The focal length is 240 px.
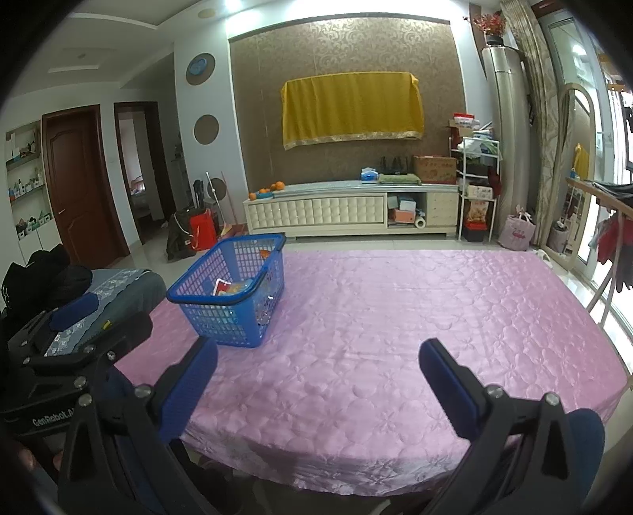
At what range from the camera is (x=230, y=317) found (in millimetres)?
342

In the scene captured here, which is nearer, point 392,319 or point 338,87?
point 392,319

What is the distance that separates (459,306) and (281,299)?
0.376 metres

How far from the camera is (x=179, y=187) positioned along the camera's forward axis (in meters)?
2.802

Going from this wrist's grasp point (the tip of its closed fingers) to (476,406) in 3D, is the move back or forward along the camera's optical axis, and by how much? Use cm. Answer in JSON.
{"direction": "back", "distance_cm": 7.2}

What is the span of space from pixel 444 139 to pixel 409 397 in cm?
196.0

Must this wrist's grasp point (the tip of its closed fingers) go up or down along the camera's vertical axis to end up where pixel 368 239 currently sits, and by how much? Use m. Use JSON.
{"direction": "up", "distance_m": 0.250}

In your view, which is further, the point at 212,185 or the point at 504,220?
the point at 212,185

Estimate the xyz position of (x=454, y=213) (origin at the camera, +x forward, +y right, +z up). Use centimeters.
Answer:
(153.4, 99.3, 41.0)

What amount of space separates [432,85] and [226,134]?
1776 mm

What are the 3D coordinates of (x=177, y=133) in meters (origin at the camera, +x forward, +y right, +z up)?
(2.430, -1.870, 1.806)

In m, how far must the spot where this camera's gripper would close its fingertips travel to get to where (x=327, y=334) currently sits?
0.288

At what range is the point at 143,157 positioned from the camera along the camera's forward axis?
2.618m

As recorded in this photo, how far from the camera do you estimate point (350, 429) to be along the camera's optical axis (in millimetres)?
246

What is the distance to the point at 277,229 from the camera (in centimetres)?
182.2

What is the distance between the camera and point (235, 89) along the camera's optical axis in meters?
1.563

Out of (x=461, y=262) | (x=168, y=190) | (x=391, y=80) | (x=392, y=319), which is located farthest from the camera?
(x=168, y=190)

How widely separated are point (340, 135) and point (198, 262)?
1.609 m

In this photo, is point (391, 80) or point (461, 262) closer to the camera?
point (461, 262)

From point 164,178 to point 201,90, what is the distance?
1.689 meters

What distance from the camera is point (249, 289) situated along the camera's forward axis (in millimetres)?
329

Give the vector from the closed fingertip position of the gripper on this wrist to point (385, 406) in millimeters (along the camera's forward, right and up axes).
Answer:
(140, 86, -141)

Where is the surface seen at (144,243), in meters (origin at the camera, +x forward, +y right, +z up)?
(2.377, -2.129, 0.312)

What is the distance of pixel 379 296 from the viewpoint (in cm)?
48.6

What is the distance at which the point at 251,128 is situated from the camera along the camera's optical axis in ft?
5.756

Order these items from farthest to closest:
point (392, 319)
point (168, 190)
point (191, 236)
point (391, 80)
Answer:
point (168, 190), point (191, 236), point (391, 80), point (392, 319)

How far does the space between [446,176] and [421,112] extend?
53.5 centimetres
